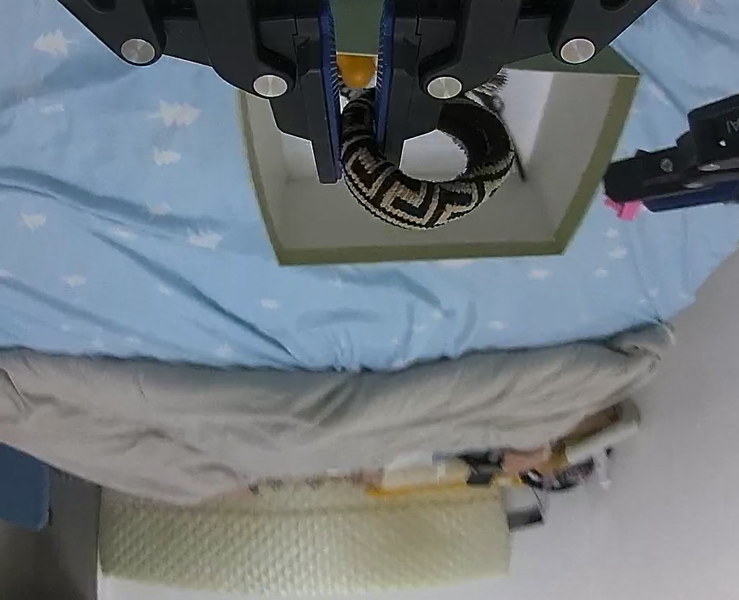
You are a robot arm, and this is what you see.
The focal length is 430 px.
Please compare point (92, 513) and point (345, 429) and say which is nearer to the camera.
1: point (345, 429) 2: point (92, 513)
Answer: 1
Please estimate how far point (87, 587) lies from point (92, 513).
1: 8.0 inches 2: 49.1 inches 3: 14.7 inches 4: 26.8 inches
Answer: 3
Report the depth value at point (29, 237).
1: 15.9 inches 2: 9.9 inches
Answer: 1
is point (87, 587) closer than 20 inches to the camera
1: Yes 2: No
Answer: 2
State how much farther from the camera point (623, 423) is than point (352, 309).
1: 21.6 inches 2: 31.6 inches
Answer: 2
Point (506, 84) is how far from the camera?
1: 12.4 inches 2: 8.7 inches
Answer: 1
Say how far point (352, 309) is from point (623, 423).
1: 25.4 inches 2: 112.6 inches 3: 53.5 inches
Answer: 3
